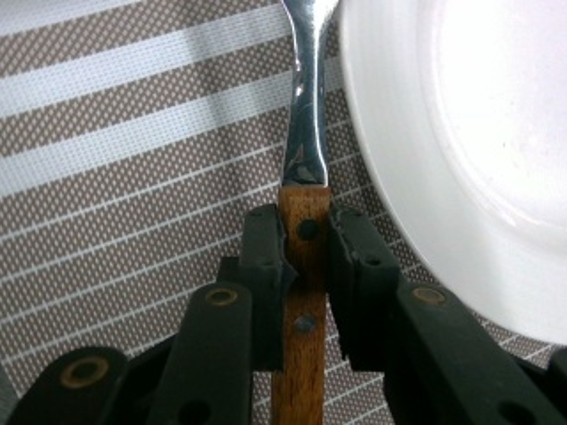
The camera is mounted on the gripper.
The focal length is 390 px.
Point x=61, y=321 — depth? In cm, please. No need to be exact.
12 cm
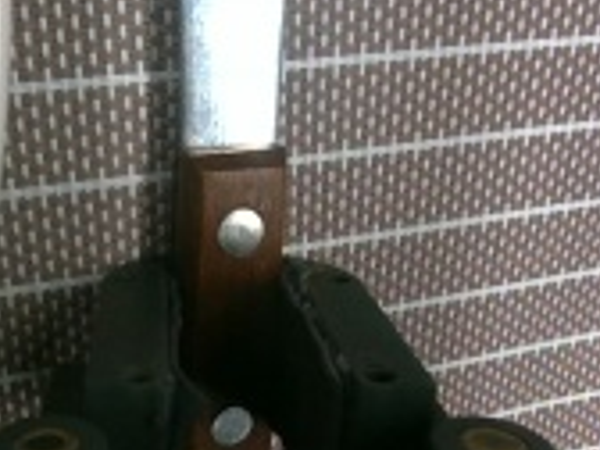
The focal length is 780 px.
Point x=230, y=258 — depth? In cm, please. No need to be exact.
8 cm
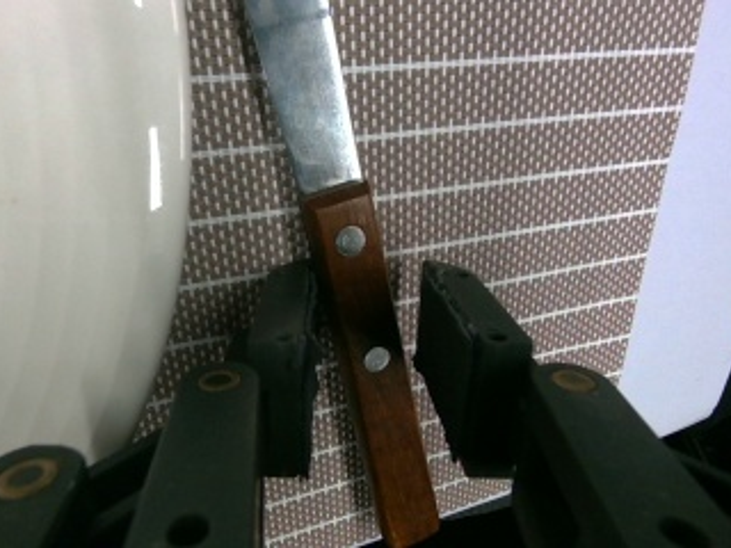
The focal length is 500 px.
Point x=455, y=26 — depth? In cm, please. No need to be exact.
10 cm
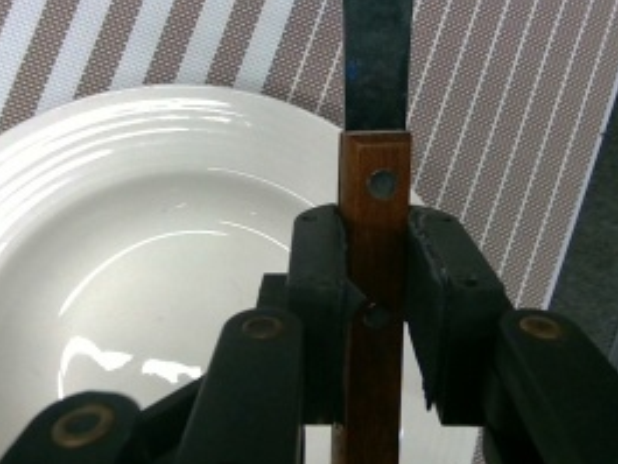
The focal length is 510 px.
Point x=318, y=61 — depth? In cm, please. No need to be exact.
21 cm
